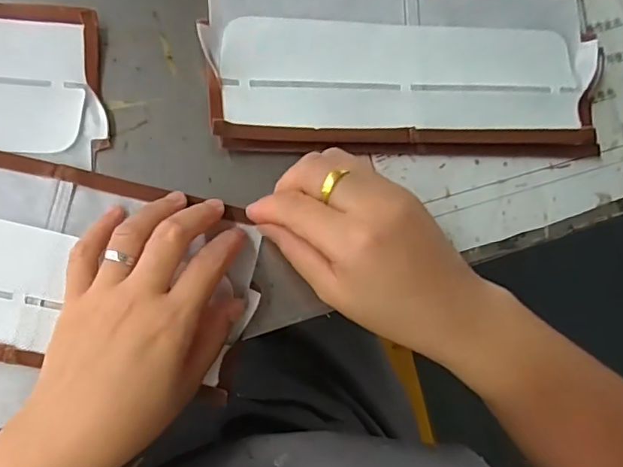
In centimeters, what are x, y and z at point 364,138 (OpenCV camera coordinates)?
(2.8, -5.3, 30.9)

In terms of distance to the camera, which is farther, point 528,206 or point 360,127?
point 528,206

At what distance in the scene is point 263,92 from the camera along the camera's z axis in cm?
29.6

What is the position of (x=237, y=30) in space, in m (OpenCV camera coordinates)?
(-0.043, -0.111, 0.296)

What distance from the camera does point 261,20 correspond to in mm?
301

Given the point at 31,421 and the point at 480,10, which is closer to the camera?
the point at 31,421

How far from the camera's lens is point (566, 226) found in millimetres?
341

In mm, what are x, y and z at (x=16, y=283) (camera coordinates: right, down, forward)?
(-149, 25, 242)

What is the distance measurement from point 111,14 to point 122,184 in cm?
9.6

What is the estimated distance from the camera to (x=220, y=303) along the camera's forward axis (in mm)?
269

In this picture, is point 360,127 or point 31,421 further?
point 360,127

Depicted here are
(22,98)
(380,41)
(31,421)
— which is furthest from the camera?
(380,41)

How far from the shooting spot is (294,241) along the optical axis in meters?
0.263

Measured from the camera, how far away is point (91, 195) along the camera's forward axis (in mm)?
265

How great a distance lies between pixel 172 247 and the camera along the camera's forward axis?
0.767 ft

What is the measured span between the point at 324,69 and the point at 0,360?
0.234 m

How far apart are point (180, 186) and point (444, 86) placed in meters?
0.166

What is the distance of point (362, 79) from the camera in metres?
0.315

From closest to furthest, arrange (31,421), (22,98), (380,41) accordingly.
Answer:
(31,421) → (22,98) → (380,41)

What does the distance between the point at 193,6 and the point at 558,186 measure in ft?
0.794

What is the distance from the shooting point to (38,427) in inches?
7.90

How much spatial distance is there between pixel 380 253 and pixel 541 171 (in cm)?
16.1

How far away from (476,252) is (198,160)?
17.2cm
